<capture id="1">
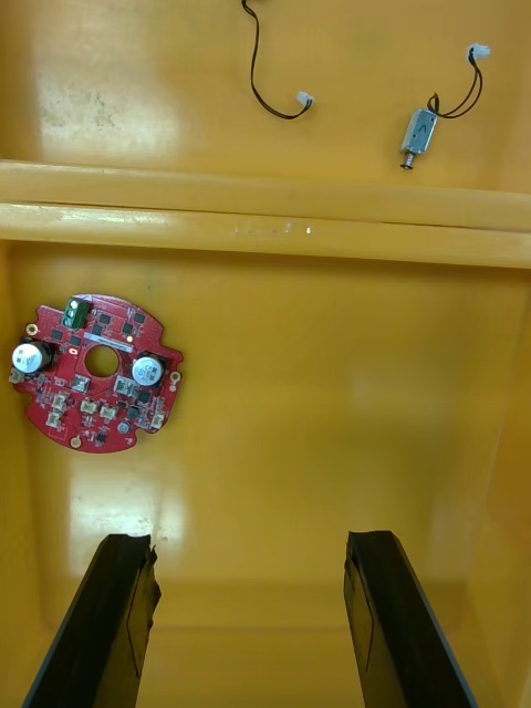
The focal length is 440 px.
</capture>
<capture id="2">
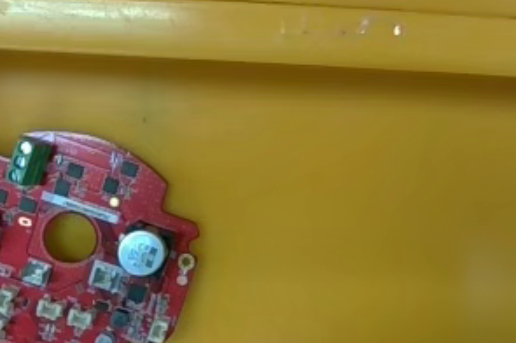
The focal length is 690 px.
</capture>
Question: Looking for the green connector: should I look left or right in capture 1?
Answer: left

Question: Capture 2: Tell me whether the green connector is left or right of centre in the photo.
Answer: left

